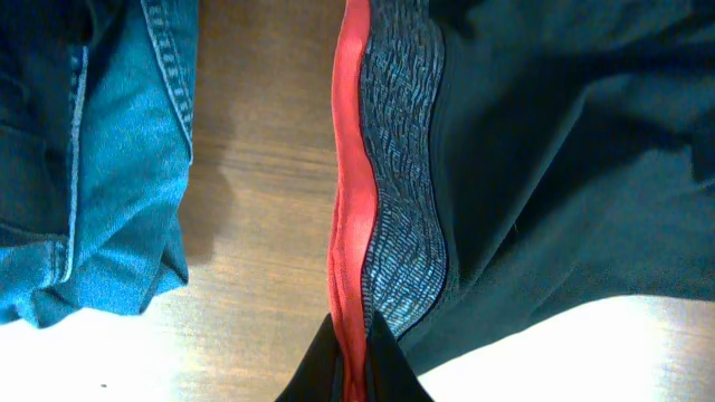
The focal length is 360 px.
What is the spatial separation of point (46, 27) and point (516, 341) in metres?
0.363

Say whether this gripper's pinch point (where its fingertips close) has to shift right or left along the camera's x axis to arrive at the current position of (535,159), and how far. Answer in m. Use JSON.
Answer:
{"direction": "right", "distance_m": 0.120}

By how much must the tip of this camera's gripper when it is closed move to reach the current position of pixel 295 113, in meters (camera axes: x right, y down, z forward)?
(-0.040, -0.092, 0.142)

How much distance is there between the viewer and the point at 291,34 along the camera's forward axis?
0.222 metres

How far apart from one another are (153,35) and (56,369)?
28.3 centimetres

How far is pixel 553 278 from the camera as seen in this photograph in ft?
0.911

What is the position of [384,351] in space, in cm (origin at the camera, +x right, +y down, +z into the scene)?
(0.5, 2.9, 7.0)

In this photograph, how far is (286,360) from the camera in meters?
0.303

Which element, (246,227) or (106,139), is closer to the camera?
(106,139)

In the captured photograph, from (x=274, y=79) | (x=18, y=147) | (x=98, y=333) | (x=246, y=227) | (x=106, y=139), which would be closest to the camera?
(x=18, y=147)

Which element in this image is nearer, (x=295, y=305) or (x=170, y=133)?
(x=170, y=133)

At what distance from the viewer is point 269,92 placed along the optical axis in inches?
9.15

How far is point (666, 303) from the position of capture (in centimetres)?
30.4

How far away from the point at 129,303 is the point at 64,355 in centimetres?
13.9

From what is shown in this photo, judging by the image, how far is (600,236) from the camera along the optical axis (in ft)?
0.883

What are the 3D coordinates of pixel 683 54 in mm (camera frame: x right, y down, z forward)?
(211, -96, 233)

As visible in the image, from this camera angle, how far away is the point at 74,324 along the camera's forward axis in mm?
281

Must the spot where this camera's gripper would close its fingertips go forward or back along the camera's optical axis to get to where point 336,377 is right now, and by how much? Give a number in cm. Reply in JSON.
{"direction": "back", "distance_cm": 3.0}

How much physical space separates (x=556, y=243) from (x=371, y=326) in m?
0.231

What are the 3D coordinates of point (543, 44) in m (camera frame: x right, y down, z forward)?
(0.118, -0.100, 0.229)

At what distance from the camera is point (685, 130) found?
246mm

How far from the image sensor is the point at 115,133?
19.7cm

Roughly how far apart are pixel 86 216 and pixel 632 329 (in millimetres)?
415

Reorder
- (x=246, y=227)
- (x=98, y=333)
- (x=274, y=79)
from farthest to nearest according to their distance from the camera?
1. (x=98, y=333)
2. (x=246, y=227)
3. (x=274, y=79)

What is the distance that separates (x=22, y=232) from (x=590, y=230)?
1.104 ft

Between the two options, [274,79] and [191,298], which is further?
[191,298]

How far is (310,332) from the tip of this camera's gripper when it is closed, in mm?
215
